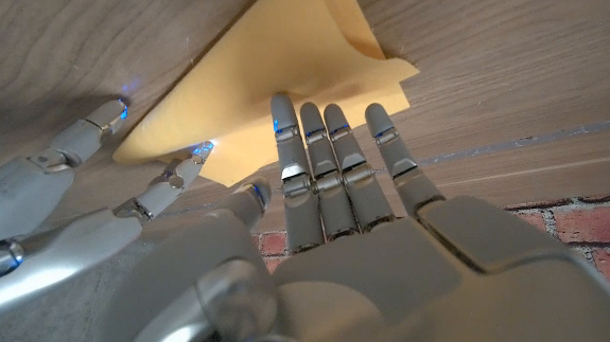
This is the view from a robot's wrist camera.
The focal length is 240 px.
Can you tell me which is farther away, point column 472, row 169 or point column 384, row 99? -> Of the two, point column 472, row 169 and point column 384, row 99, the farther is point column 472, row 169.
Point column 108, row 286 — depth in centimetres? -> The estimated depth of point column 108, row 286 from the camera is 76.7 cm.
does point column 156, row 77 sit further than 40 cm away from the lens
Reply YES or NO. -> NO
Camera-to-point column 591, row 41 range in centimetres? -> In this image, the depth of point column 591, row 41 is roughly 16.1 cm.
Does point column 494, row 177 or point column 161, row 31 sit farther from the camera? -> When point column 494, row 177 and point column 161, row 31 are compared by camera distance, the farther is point column 494, row 177.
